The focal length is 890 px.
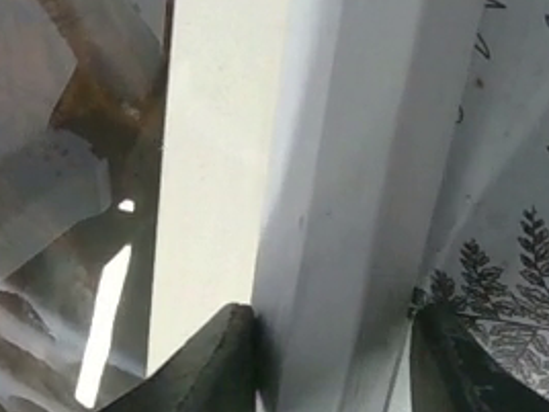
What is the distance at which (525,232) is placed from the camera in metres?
0.13

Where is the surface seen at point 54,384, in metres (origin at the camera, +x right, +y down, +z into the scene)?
(-0.051, 0.042, 0.212)

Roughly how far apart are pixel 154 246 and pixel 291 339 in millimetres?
39

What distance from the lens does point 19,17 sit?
167 millimetres

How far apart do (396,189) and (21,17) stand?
0.08 meters

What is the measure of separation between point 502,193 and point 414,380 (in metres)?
0.03

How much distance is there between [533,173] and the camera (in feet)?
0.42

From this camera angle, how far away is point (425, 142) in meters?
0.13

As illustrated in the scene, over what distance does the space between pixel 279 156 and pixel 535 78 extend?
4.2 centimetres

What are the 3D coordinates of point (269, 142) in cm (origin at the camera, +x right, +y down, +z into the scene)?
(-0.1, -1.0, 14.5)

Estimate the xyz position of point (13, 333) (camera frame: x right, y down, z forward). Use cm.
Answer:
(-6.1, 3.0, 21.1)

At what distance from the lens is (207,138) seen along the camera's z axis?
15.3cm

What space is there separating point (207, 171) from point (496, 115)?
2.07 inches

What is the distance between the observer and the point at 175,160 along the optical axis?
6.26 inches

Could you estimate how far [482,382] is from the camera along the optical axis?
0.10 m

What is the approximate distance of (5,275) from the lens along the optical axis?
0.668 ft

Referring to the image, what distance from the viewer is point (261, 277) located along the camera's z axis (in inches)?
6.04
